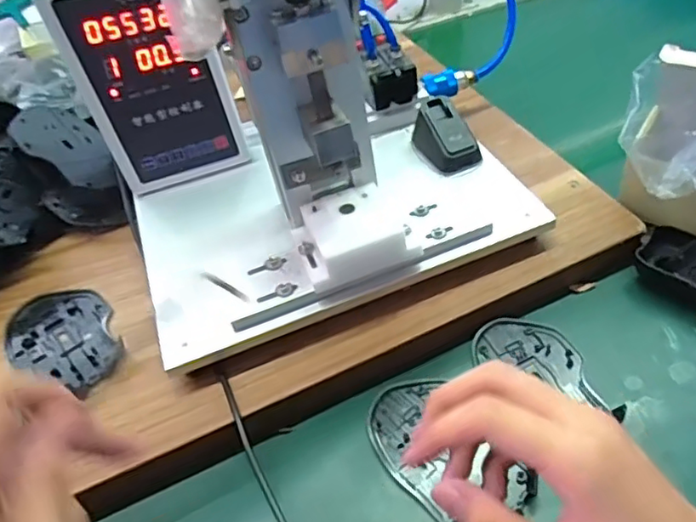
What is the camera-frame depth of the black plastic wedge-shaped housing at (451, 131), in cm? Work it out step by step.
Edge pixels: (422, 98), (473, 166)
Actual size across the view: about 7.4 cm
Size in the image = sqrt((473 - 422)^2 + (166 - 98)^2) = 85 px
Focal length: about 590 px
Distance = focal length * actual size / size in the image = 590 * 7.4 / 85 = 51.4 cm
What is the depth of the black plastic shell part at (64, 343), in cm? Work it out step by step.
Edge pixels: (3, 344), (123, 345)
Actual size across the view: about 9.0 cm
Size in the image = sqrt((123 - 3)^2 + (345 - 344)^2) = 120 px
Distance = focal length * actual size / size in the image = 590 * 9.0 / 120 = 44.2 cm
